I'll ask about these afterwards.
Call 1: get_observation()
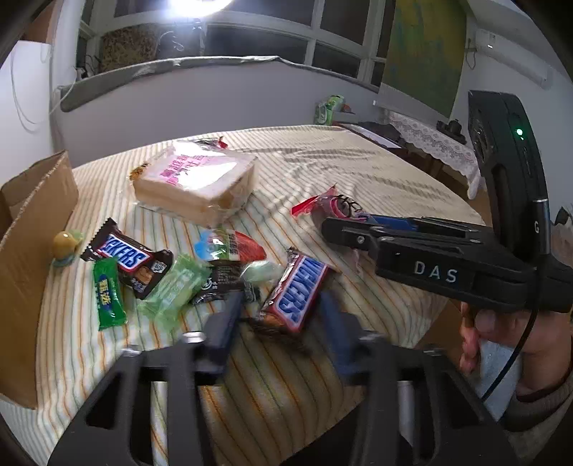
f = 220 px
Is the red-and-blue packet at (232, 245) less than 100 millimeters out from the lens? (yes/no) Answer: No.
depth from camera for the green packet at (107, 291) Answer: About 99 millimeters.
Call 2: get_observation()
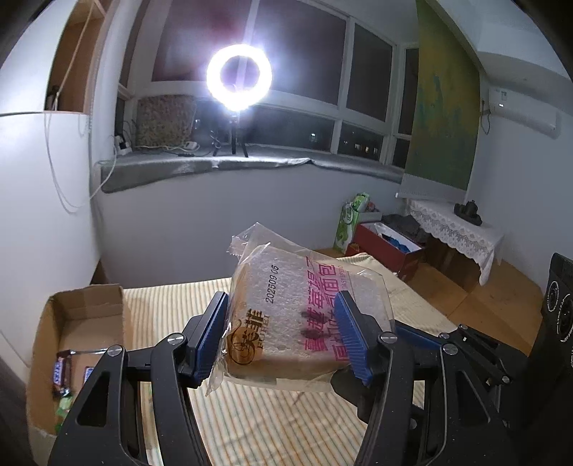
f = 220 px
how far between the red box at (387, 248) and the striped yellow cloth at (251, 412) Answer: About 819 millimeters.
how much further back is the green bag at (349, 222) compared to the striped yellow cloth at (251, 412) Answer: About 830 millimeters.
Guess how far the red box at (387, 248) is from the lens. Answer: About 848 millimeters.
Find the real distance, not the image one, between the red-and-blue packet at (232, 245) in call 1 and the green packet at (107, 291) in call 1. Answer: About 87 millimeters.
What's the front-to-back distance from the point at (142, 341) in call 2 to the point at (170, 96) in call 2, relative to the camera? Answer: About 743 millimeters.
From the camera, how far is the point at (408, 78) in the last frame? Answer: About 1563 millimeters.
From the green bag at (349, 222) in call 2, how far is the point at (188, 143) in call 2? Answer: About 912 millimeters.
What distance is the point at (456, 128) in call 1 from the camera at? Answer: About 909 millimeters.
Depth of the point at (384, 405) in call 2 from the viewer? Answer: About 42 millimeters.
